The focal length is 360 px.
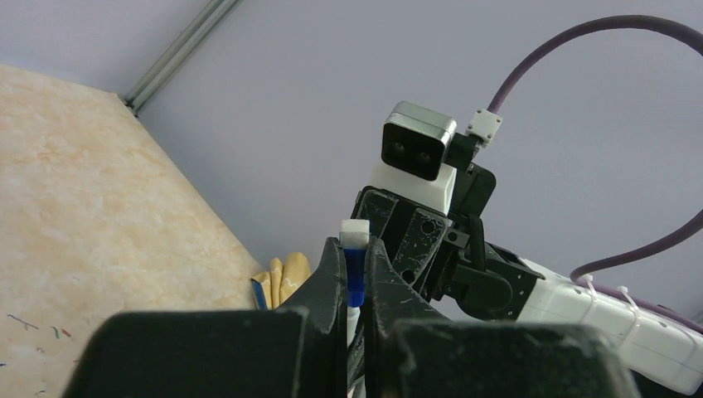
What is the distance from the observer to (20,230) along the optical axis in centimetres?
34.8

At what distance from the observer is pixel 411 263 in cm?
21.9

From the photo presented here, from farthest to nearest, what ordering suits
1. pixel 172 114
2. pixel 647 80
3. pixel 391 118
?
1. pixel 172 114
2. pixel 647 80
3. pixel 391 118

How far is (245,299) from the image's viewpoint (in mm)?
553

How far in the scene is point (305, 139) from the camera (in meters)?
0.71

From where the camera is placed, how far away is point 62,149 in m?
0.47

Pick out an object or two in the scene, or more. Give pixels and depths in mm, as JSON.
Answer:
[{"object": "blue pen cap", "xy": [354, 273], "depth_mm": 101}]

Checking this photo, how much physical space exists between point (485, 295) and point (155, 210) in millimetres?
477

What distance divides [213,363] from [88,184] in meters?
0.55

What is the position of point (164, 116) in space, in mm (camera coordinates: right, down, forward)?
(-410, -175, 756)

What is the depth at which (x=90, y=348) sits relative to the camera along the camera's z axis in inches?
1.31

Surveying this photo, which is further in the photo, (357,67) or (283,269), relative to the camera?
(357,67)

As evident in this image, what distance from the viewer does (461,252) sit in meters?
0.30

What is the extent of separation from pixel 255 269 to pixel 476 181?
46.1 centimetres

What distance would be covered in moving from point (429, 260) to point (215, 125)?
64.2cm

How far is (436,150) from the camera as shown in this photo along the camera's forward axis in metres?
0.22

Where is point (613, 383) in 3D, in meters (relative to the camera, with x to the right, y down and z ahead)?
(0.022, 0.016, 0.031)

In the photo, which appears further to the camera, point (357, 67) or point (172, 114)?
point (172, 114)
